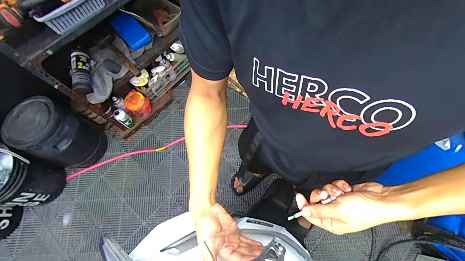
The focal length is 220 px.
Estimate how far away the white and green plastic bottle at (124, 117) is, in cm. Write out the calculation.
Opposite edges: (114, 111), (134, 125)
Real span ≈ 14.7 cm
Span in the image = √((134 - 114)² + (125 - 111)²) = 24 px
Depth = focal length × real span / span in the image = 220 × 14.7 / 24 = 134.8 cm
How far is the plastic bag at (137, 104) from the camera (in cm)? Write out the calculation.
Opposite edges: (125, 96), (150, 112)
Real span ≈ 18.5 cm
Span in the image = √((150 - 125)² + (112 - 96)²) = 30 px
Depth = focal length × real span / span in the image = 220 × 18.5 / 30 = 135.7 cm
